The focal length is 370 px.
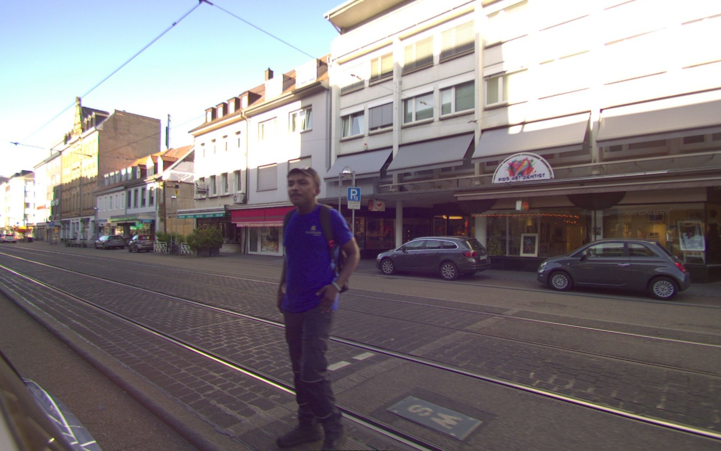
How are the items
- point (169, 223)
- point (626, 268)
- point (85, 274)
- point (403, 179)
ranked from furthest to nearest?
1. point (169, 223)
2. point (403, 179)
3. point (85, 274)
4. point (626, 268)

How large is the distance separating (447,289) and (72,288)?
10.6 m

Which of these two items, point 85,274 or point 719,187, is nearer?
point 719,187

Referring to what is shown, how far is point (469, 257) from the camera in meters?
12.7

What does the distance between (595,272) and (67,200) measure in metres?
79.7

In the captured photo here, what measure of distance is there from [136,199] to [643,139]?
47.8 m

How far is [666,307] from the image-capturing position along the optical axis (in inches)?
329

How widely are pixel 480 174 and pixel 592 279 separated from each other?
7.52 meters

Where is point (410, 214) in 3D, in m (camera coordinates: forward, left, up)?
(24.02, -3.55, 0.60)

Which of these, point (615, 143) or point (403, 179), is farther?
point (403, 179)

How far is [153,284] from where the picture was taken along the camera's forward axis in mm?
11034

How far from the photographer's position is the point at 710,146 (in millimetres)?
11962

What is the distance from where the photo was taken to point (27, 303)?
7778 millimetres

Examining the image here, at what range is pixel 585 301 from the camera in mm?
9086

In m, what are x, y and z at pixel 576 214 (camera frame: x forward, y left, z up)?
(24.27, -14.34, 0.62)

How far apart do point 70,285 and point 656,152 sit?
19.0m

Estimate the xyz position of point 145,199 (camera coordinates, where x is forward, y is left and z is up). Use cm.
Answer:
(4191, 2338, 274)

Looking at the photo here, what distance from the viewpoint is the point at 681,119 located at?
11.7 meters

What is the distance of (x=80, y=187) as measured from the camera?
59.1 metres

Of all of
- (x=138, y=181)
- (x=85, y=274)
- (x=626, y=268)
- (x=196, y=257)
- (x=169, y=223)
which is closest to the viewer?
(x=626, y=268)

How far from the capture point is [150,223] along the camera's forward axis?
132 feet

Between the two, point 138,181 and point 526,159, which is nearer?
point 526,159

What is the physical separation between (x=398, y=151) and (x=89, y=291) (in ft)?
47.8
